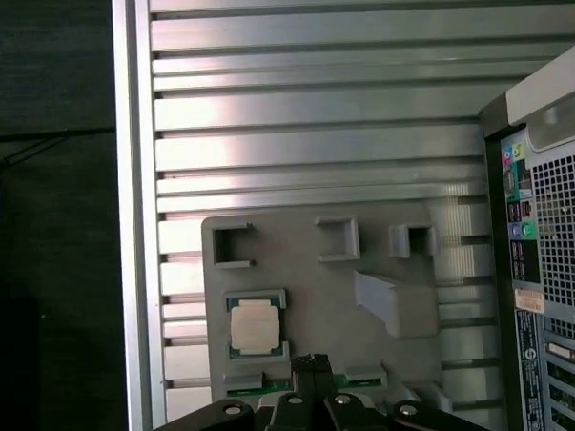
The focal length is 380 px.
How far from the camera would you say the cpu at (255, 327) is in centimeters? Reply in plain English.
The cpu at (255, 327) has a depth from the camera of 33.7 centimeters.
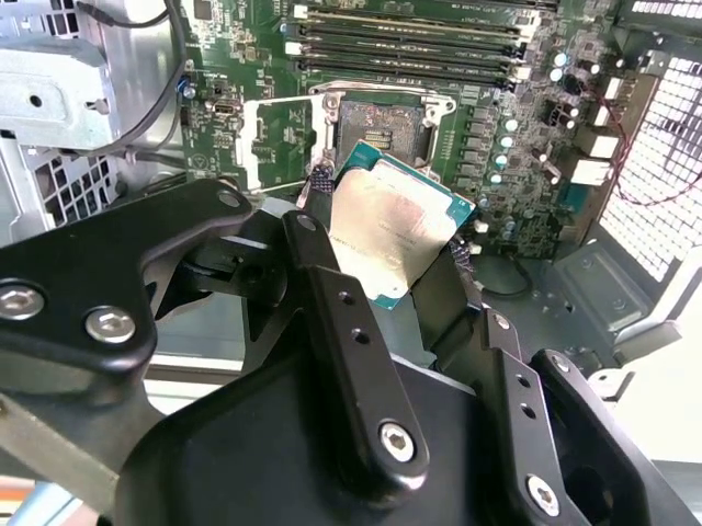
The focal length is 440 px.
How far from the camera would you say the point at (460, 465) is in centimeters? Reply in plain English.
The point at (460, 465) has a depth from the camera of 7.1 centimeters.
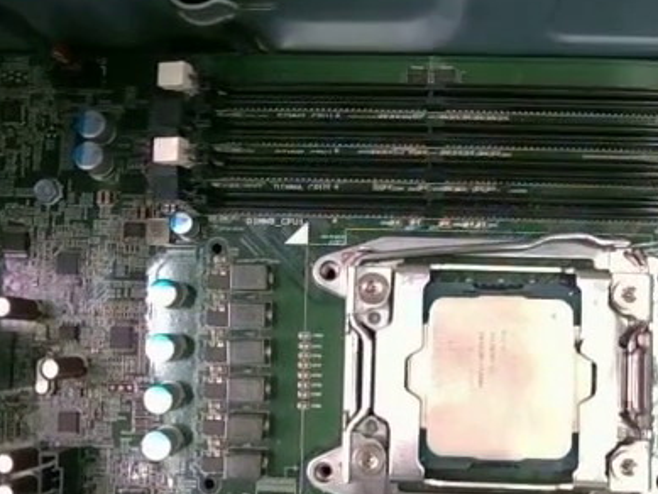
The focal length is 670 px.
How far from the camera would you say the socket at (366, 388) is in centimeters? Reply in plain English.
The socket at (366, 388) has a depth from the camera of 17.9 centimeters.
